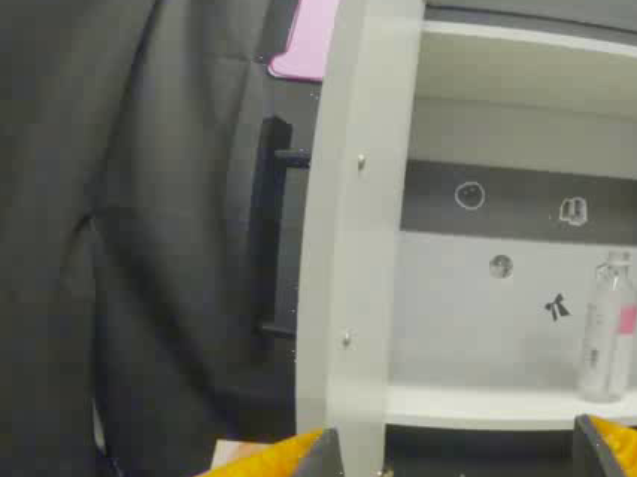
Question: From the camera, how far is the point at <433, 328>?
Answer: Roughly 73.7 cm.

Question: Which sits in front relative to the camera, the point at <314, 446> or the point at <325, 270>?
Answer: The point at <314, 446>.

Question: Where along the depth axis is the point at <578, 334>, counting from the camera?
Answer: Roughly 68.0 cm.

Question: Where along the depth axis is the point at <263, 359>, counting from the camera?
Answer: Roughly 94.3 cm.

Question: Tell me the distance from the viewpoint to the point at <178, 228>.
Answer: Roughly 96.2 cm.

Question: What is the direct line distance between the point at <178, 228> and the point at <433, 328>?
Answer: Roughly 55.4 cm.

